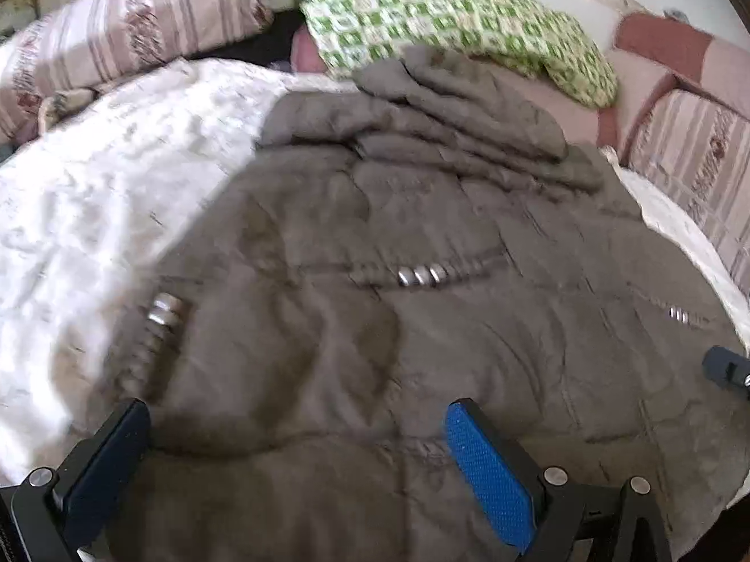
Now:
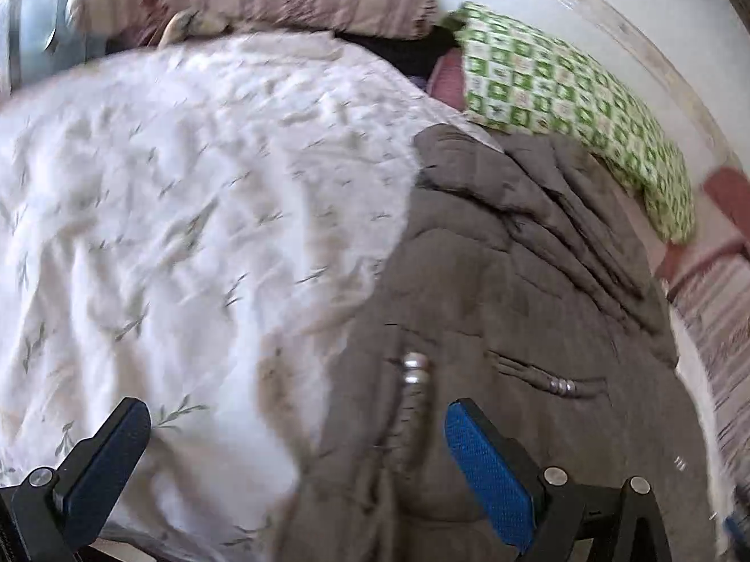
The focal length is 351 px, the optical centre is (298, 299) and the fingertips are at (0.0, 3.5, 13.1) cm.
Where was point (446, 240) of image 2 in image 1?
[237, 186]
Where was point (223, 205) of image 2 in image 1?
[61, 244]
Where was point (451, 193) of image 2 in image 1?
[282, 146]
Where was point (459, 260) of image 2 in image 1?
[248, 198]
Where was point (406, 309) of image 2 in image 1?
[174, 262]
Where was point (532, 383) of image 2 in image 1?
[367, 283]
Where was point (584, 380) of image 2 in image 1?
[464, 260]
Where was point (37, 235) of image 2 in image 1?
out of view
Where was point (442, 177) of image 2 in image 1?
[268, 135]
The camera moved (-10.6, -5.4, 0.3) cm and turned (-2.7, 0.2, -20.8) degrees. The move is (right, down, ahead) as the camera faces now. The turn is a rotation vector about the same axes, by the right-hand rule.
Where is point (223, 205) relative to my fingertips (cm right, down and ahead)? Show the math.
Match in image 1: (61, 244)
Lens distortion: too large to triangulate
Estimated depth ≈ 21.5 cm
Right of the camera ≈ -4.8 cm
Down from the camera ≈ -6.0 cm
Offset = (right, down, depth) - fingertips = (-4.8, -6.0, 21.5) - (0.0, 3.5, 13.1) = (-4.8, -9.5, 8.4) cm
Would the fingertips close on that exact spot? no
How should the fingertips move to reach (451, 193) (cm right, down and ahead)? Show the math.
Match in image 1: (282, 146)
Lens distortion: too large to triangulate
Estimated depth ≈ 30.1 cm
Right of the camera ≈ 14.5 cm
Down from the camera ≈ -10.1 cm
Offset = (right, down, depth) - fingertips = (14.5, -10.1, 30.1) - (0.0, 3.5, 13.1) = (14.5, -13.6, 17.0) cm
Would the fingertips close on that exact spot? no
